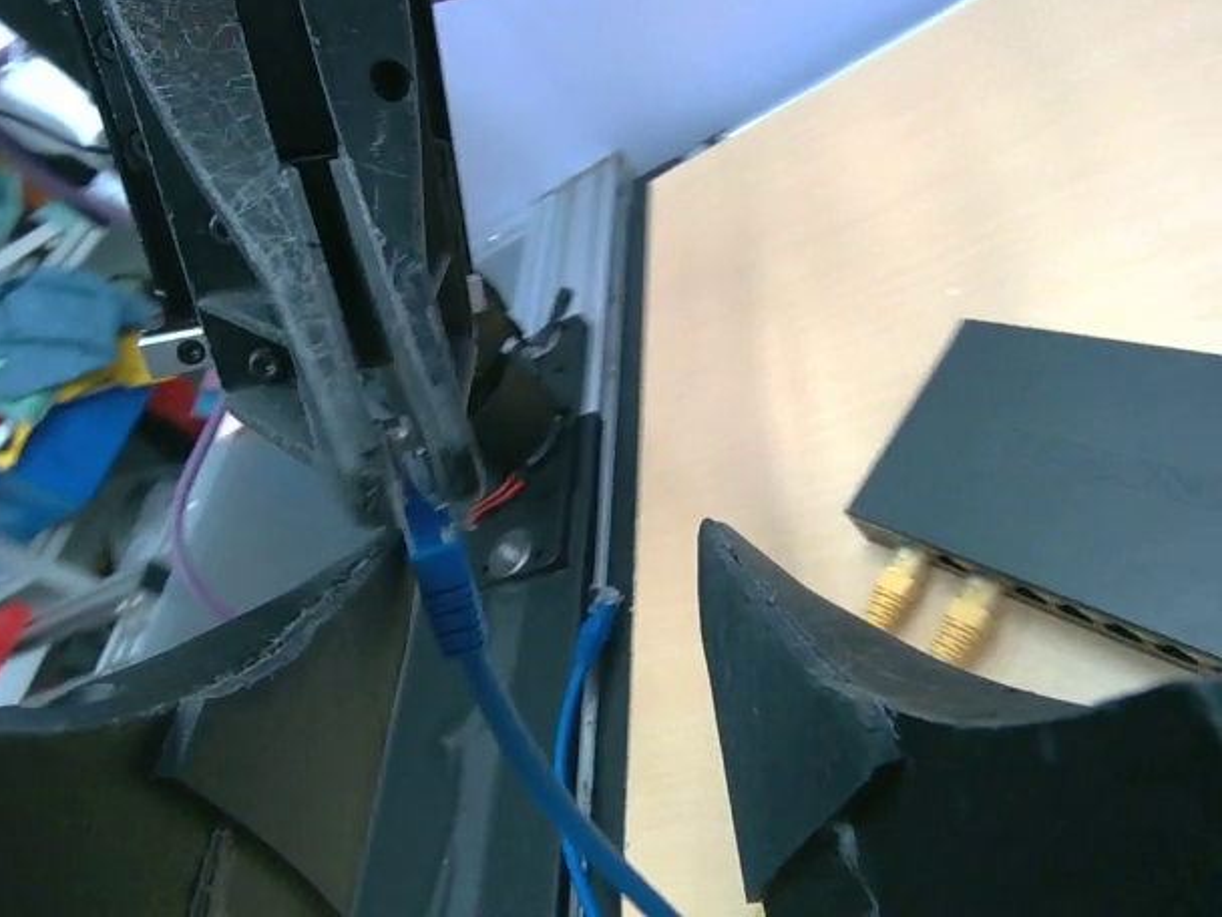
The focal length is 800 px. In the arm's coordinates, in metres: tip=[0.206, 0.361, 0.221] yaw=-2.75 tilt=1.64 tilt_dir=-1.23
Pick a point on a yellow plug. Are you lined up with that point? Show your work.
Yellow plug: at (969, 616)
Where the gripper would land if lowered vertically: (555, 542)
Gap right in the picture ≈ 0.048 m
Gap up in the picture ≈ 0.058 m (measured in the arm's xy plane; from this camera angle, the point appears below the landing spot)
Picture right, in the arm's axes = (cos(yaw), sin(yaw)) = (cos(-2.75), sin(-2.75)) = (-0.924, -0.382)
Picture up, in the arm's axes = (-sin(yaw), cos(yaw)) = (0.382, -0.924)
Move = gap right × picture right + gap up × picture up = 0.048 × (-0.924, -0.382) + 0.058 × (0.382, -0.924) = (-0.022, -0.072) m
New position = tip + move = (0.206, 0.361) + (-0.022, -0.072) = (0.184, 0.289) m
Distance to move = √((-0.022)² + (-0.072)²) = 0.075 m
Lined up (within 0.02 m)? 0.075 ≥ 0.02, so no
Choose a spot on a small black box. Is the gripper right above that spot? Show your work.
Small black box: at (1054, 459)
Where the gripper would land if lowered vertically: (555, 542)
Gap right in the picture ≈ 0.094 m
Gap up in the picture ≈ 0.095 m
Picture right, in the arm's axes = (cos(yaw), sin(yaw)) = (cos(-2.75), sin(-2.75)) = (-0.924, -0.382)
Picture up, in the arm's axes = (-sin(yaw), cos(yaw)) = (0.382, -0.924)
Move = gap right × picture right + gap up × picture up = 0.094 × (-0.924, -0.382) + 0.095 × (0.382, -0.924) = (-0.051, -0.124) m
New position = tip + move = (0.206, 0.361) + (-0.051, -0.124) = (0.155, 0.237) m
Distance to move = √((-0.051)² + (-0.124)²) = 0.134 m
Lined up (within 0.02 m)? 0.134 ≥ 0.02, so no
